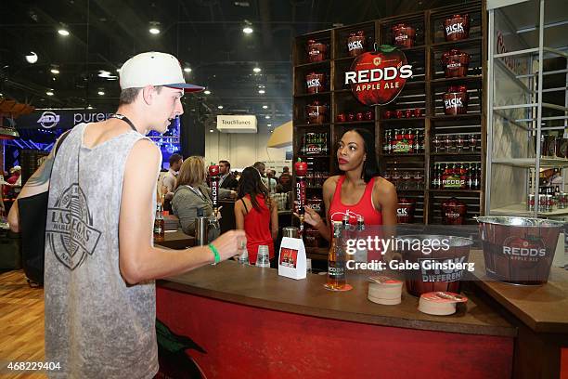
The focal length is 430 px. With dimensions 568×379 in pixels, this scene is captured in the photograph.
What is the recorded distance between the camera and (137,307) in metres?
1.30

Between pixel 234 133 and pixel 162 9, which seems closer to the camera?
pixel 162 9

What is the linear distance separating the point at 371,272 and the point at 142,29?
882 centimetres

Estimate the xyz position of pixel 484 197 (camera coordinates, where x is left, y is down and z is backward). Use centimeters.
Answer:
(-173, 7, -370)

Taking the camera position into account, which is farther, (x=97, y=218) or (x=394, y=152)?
(x=394, y=152)

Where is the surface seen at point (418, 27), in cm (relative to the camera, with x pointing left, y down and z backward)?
(-135, -162, -432)

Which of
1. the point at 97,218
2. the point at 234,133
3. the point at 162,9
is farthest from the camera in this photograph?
the point at 234,133

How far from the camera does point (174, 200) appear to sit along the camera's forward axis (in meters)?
4.11

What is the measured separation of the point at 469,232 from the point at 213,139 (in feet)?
63.5

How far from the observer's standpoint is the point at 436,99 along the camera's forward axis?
443 centimetres

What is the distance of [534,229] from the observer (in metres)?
1.40

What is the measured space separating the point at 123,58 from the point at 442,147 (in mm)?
8221

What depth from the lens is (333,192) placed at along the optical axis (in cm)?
293

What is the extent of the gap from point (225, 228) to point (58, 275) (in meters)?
5.44

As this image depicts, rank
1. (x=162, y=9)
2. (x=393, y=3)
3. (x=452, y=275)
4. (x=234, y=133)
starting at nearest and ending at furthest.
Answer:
(x=452, y=275)
(x=393, y=3)
(x=162, y=9)
(x=234, y=133)

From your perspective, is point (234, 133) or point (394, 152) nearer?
point (394, 152)

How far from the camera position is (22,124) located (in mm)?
12406

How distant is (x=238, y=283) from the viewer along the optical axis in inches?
74.2

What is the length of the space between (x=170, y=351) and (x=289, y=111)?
14660 mm

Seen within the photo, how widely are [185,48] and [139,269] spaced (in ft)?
30.1

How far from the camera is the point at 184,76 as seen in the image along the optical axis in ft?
4.89

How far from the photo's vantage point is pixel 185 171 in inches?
169

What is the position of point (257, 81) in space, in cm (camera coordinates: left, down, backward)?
(81, -330, -1315)
